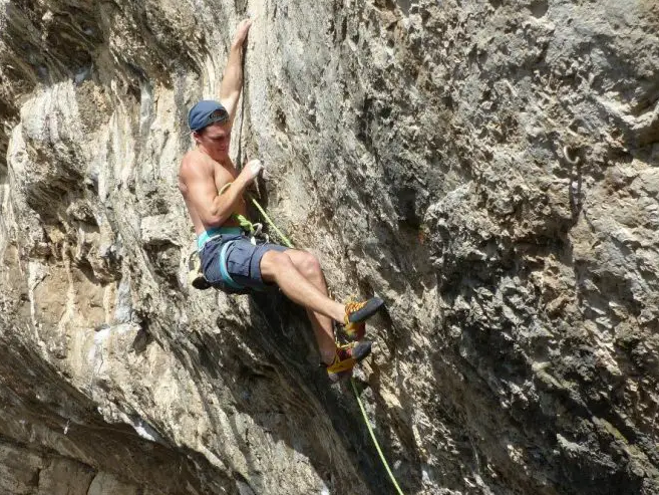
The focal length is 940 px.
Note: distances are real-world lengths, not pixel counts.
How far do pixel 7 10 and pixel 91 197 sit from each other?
4.24 feet

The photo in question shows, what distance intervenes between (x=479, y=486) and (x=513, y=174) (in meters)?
1.69

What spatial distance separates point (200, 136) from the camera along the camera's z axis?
14.9 ft

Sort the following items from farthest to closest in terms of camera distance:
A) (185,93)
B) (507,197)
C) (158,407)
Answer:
(158,407)
(185,93)
(507,197)

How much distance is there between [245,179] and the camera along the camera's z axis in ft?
14.6

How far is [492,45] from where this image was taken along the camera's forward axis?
10.2ft

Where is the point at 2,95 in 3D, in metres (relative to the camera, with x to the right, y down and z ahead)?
(-2.37, -1.10, 6.81)

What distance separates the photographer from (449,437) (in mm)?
4253

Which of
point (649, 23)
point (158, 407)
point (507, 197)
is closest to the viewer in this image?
point (649, 23)

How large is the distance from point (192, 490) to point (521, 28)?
5673 millimetres

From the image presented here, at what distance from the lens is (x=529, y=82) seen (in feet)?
9.97

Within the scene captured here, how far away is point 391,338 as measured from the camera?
14.0 feet

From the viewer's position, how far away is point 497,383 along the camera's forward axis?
3.70 m

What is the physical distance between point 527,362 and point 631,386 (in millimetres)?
438

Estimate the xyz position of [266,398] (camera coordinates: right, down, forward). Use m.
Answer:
(-0.37, 0.89, 5.53)

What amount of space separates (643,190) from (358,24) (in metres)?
1.30

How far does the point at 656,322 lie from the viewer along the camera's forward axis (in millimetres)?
2968

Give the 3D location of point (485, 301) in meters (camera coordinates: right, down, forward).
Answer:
(0.59, 0.20, 3.55)

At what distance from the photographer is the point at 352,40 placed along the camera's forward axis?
3.68m

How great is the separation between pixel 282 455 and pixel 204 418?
2.29 ft

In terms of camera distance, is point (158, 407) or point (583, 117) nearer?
point (583, 117)

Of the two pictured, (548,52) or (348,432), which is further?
(348,432)

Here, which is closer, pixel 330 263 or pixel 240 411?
pixel 330 263
